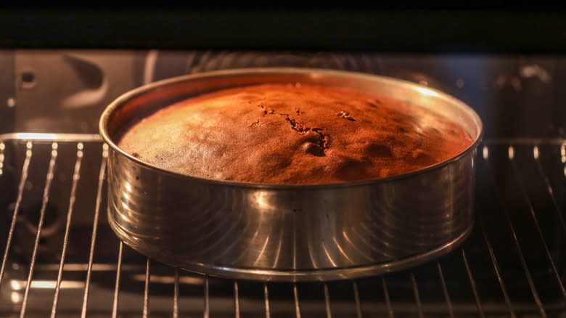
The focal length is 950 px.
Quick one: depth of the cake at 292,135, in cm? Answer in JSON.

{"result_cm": 67.0}

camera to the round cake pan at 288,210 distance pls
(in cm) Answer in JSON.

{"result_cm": 61.0}

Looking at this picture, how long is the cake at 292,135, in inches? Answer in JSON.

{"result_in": 9.9}

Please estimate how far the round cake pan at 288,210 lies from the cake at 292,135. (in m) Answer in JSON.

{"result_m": 0.079}

